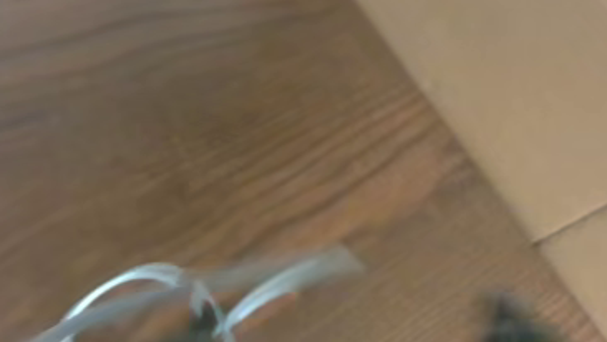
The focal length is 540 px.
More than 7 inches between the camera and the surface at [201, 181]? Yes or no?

Yes.

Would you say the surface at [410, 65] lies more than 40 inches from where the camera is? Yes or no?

No.

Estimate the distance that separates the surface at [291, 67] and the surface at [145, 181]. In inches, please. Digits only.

5.7

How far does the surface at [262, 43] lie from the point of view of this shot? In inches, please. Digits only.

17.0

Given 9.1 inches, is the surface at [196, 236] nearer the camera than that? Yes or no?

No.

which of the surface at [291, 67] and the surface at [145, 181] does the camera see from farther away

surface at [291, 67]

